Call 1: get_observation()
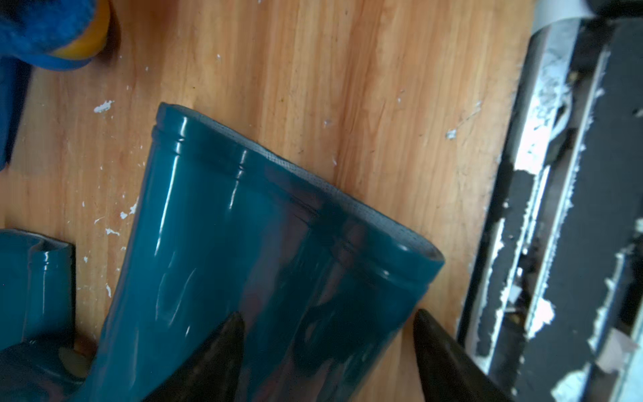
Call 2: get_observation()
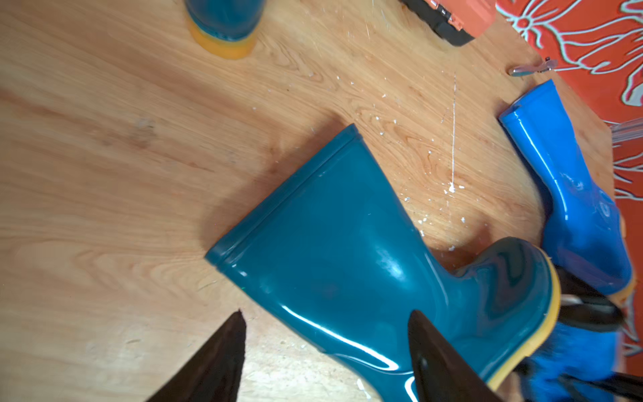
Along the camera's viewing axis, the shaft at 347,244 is nineteen centimetres out.
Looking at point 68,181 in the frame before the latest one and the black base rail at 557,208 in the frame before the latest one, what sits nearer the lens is the black base rail at 557,208 in the frame before the latest one.
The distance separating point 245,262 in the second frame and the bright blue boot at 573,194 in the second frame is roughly fifty centimetres.
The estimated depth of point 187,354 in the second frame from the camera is seventeen centimetres.
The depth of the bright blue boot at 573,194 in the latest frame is thirty-six centimetres.
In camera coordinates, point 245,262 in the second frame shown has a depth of seventeen centimetres.
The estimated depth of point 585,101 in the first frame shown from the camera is eight centimetres.
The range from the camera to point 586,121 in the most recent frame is fifty centimetres.
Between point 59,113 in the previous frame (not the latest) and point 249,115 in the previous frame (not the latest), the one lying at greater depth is point 59,113 in the previous frame (not the latest).
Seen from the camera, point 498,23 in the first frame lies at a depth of nine centimetres.
